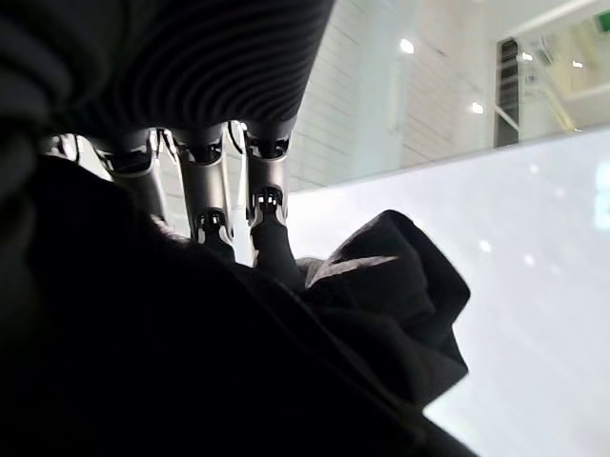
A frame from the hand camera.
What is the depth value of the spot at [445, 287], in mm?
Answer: 98 millimeters
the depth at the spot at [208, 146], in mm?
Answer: 117 millimeters
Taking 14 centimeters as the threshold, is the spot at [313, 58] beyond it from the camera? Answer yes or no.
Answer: no
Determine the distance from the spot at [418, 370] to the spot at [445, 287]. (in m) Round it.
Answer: 0.03 meters
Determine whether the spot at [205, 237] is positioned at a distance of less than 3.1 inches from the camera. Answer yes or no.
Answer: no
